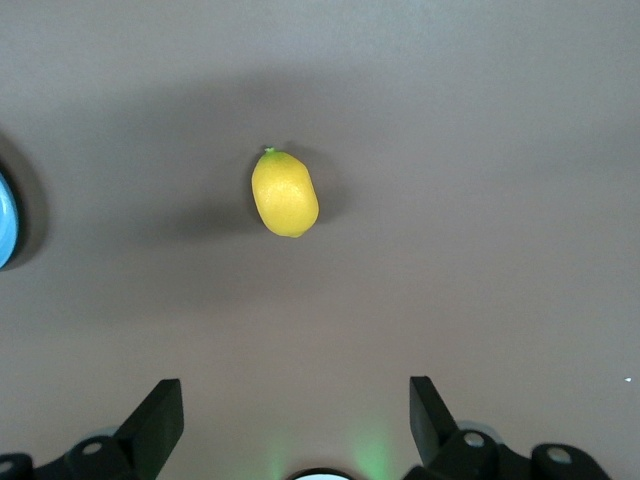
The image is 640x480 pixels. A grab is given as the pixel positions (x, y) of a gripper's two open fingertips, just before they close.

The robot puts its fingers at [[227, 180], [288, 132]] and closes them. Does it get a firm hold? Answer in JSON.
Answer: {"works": false, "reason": "slips"}

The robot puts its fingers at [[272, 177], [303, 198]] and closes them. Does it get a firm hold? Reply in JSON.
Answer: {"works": false, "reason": "too_narrow"}

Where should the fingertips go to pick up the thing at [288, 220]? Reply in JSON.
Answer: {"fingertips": [[248, 204], [322, 178]]}

